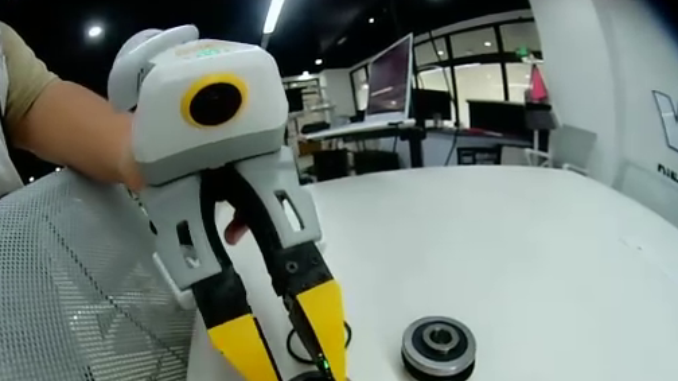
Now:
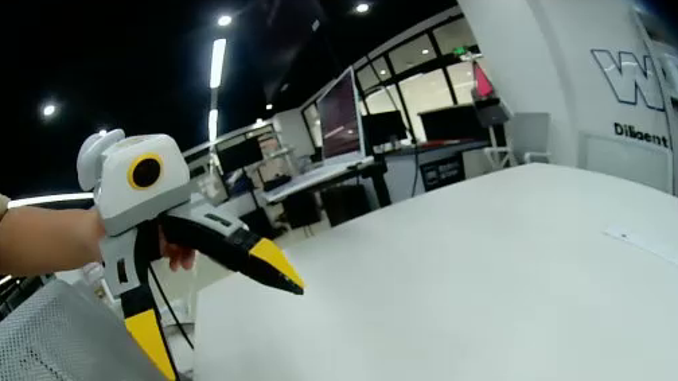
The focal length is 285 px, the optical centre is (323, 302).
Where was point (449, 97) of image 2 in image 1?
[502, 93]
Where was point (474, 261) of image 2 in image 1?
[493, 224]
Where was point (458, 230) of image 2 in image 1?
[483, 199]
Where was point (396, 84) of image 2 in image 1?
[451, 67]
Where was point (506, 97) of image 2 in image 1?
[558, 107]
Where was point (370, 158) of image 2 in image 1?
[412, 120]
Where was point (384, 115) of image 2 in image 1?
[433, 92]
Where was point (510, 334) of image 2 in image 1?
[517, 283]
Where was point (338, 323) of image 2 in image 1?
[357, 243]
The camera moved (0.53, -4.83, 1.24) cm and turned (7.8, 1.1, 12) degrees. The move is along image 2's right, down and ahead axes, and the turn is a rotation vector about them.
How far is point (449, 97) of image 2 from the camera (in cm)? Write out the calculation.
In image 1: (502, 93)
Lens distortion: too large to triangulate
Depth ≈ 235.1 cm
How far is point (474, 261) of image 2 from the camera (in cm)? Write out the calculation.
In image 1: (493, 224)
Lens distortion: too large to triangulate
Depth ≈ 30.4 cm
